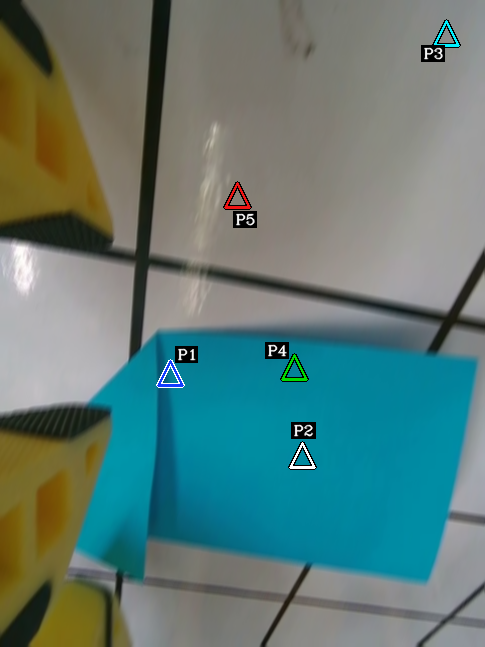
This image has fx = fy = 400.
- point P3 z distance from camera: 8.9 cm
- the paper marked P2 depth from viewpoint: 14.9 cm
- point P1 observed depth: 14.1 cm
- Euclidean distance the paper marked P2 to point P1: 5.8 cm
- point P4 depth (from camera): 13.5 cm
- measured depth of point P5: 11.0 cm
